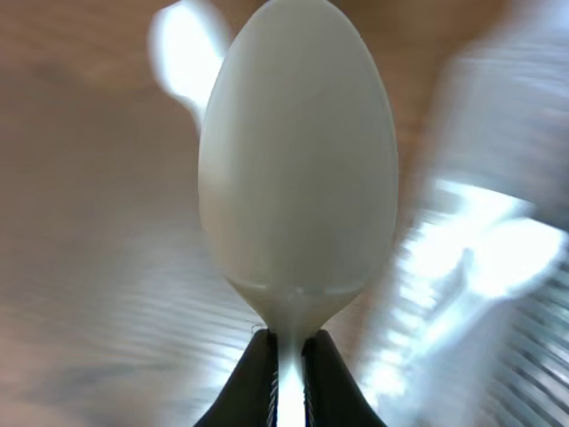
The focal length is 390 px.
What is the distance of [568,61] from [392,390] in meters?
0.28

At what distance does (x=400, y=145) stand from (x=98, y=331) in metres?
0.25

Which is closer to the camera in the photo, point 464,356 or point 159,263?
point 159,263

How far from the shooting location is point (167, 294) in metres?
0.27

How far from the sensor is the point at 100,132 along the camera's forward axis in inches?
9.98

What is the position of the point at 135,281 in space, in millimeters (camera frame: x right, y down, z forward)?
(-104, 48, 270)

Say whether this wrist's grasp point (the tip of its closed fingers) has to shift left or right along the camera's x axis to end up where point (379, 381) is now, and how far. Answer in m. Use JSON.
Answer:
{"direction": "right", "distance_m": 0.074}

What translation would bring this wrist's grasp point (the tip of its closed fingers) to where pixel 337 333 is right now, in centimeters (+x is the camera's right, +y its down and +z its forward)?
(4.0, 5.7, 19.5)

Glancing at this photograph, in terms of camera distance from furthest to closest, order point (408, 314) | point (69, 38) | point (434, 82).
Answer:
point (408, 314), point (434, 82), point (69, 38)

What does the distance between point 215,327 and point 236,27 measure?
0.21 meters

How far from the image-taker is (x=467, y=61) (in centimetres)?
27.1

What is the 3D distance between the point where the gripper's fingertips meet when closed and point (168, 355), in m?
0.21

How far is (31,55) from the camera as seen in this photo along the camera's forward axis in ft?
0.80

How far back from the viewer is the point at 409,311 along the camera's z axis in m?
0.29

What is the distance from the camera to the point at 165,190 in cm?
26.3

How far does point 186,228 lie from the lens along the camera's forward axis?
268 mm

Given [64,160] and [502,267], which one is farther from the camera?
[502,267]

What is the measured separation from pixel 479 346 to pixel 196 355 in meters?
0.22

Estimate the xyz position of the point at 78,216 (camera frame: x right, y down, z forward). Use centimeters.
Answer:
(-13.8, 0.2, 25.9)

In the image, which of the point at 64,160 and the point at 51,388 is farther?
the point at 51,388

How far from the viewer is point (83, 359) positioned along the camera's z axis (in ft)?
0.90

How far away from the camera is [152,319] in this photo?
27.5 centimetres

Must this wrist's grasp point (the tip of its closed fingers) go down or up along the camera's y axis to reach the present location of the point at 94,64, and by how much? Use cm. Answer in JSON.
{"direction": "up", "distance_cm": 13.0}

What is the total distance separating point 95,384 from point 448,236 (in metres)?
0.28

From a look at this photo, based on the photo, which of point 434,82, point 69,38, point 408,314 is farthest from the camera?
point 408,314

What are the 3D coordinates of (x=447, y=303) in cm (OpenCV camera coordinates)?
(12.6, 6.9, 29.4)

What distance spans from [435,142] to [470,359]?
17.4cm
